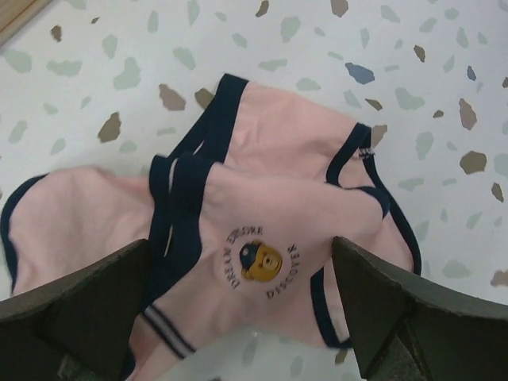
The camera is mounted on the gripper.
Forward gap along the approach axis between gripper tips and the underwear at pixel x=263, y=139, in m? 0.070
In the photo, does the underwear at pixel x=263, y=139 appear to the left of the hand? No
